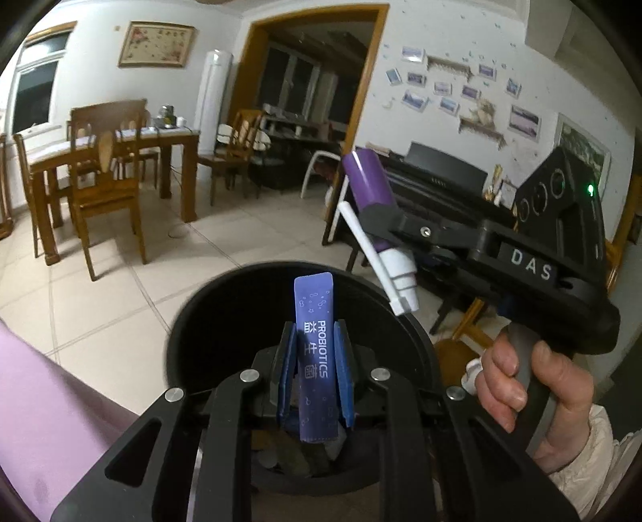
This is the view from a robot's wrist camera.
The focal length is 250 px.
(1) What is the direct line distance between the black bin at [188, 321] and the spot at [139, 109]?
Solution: About 1.30 metres apart.
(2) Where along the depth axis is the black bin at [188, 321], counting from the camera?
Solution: Looks like 0.21 metres.
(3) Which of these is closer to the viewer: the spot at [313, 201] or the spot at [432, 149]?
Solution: the spot at [432, 149]
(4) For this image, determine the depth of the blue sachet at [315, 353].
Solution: Depth: 0.12 metres.
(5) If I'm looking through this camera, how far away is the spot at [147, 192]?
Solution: I'd say 2.34 metres.
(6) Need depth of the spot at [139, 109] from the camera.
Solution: Its depth is about 0.82 metres.
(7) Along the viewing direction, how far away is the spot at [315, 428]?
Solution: Close to 0.10 metres.
